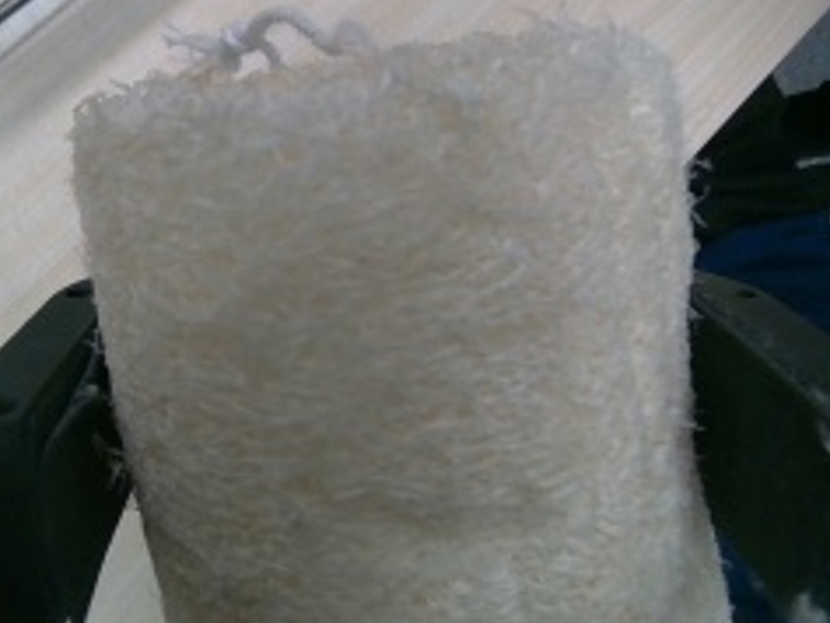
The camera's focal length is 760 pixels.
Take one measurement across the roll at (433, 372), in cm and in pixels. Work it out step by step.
Actual size ≈ 5.7 cm
Opposite edges: (117, 404), (688, 347)
Size in pixels = √((688 - 117)² + (404 - 347)²) = 574 px
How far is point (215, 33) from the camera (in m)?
0.24
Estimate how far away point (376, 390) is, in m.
0.07
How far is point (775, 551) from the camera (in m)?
0.07
